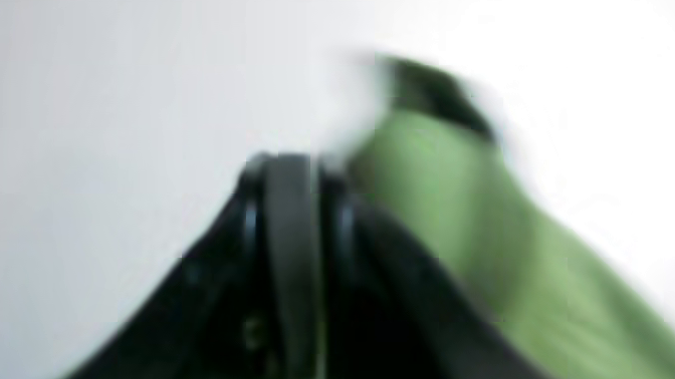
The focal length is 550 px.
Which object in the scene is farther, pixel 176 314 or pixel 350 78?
pixel 350 78

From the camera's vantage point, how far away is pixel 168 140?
19.2cm

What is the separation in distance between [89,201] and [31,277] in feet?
0.10

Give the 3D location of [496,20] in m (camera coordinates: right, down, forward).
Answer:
(0.057, -0.061, 0.208)

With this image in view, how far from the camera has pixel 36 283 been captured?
0.17 meters

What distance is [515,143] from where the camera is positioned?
19.3cm

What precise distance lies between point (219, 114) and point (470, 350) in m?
0.15

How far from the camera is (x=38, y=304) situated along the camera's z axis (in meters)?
0.17

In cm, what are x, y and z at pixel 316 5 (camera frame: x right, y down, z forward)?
(-0.8, -6.7, 20.8)

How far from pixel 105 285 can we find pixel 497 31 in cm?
16.3

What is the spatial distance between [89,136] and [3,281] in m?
0.06

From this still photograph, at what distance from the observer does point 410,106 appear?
0.644 ft

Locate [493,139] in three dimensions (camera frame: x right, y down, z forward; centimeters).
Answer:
(5.3, -1.6, 19.3)

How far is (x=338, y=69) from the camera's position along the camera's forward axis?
200 millimetres

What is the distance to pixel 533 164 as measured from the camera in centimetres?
19.1

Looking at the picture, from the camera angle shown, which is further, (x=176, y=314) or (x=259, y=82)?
(x=259, y=82)

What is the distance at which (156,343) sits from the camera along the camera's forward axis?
68 mm

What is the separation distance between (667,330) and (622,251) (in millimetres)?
28

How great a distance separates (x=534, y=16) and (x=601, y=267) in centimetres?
9.3

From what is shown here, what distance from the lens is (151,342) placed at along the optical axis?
0.224 ft

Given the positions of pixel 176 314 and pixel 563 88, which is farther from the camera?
pixel 563 88
